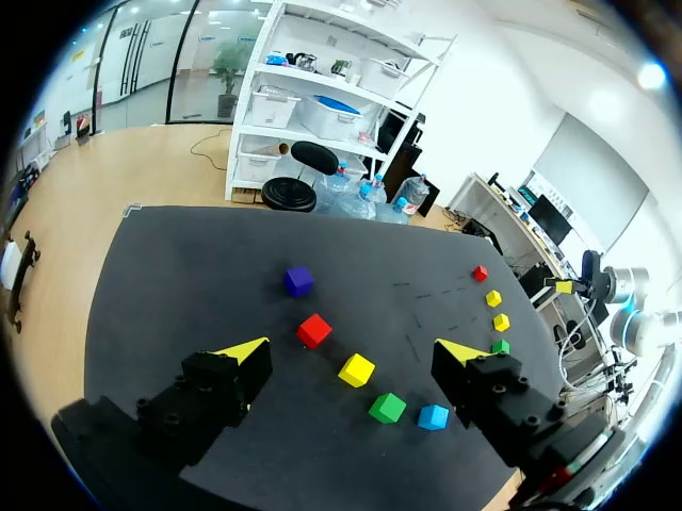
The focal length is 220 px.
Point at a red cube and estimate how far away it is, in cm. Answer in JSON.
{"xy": [313, 330], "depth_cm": 26.1}
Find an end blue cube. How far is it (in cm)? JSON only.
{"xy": [299, 281], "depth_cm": 30.2}
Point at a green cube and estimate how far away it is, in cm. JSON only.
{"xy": [387, 409], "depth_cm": 22.3}
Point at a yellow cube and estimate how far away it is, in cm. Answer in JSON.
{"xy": [356, 373], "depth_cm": 24.4}
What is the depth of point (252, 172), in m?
1.344
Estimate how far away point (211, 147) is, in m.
1.795
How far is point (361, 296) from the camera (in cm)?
36.7
